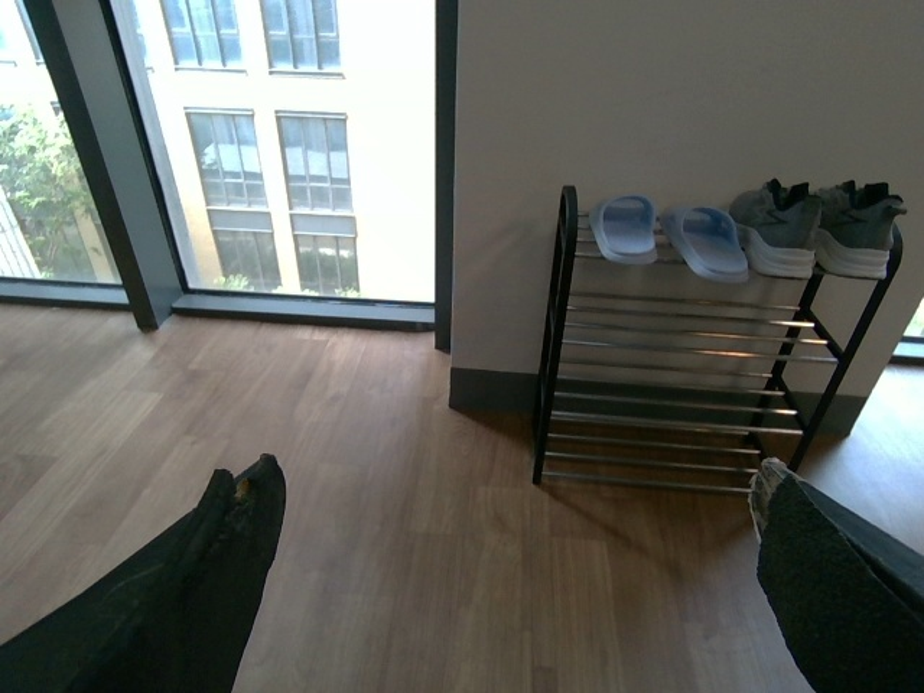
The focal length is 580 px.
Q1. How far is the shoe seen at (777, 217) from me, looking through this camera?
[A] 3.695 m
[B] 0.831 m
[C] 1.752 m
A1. B

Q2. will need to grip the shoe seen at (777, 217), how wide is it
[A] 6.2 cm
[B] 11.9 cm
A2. B

